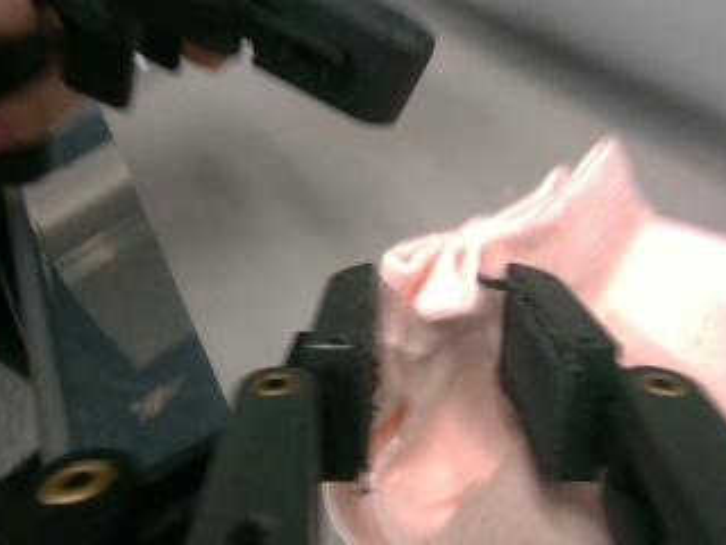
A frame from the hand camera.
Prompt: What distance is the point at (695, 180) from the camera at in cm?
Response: 15.1 centimetres.

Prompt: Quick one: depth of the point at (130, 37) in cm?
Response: 10.7 centimetres.

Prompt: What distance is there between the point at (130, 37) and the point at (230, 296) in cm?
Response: 9.2 centimetres.

